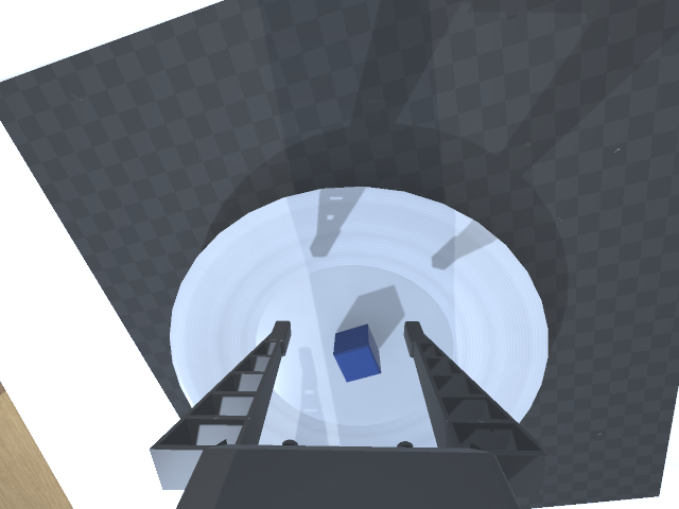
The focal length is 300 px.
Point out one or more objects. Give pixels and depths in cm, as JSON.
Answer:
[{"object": "cube", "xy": [357, 353], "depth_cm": 19.3}, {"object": "plate", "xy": [352, 284], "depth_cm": 20.3}]

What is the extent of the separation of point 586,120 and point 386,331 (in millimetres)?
171

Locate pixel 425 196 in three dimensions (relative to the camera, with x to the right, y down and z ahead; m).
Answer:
(0.053, -0.035, 0.183)

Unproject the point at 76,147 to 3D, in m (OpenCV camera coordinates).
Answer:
(-0.160, -0.065, 0.183)

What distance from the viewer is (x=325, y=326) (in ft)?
0.709

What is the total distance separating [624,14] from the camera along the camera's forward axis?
0.480 ft

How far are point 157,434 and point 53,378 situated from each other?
9.9 cm

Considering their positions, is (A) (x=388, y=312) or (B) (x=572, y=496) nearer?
(A) (x=388, y=312)

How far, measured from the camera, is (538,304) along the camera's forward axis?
0.593ft

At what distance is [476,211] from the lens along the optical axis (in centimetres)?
18.5

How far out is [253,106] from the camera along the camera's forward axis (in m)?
0.170

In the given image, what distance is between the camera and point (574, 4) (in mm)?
146

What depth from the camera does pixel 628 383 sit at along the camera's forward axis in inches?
8.89

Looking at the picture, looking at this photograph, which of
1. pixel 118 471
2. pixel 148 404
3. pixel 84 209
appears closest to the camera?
pixel 84 209

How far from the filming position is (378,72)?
160 millimetres

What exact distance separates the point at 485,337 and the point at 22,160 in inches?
12.66

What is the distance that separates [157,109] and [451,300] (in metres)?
0.215

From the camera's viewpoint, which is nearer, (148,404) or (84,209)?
(84,209)
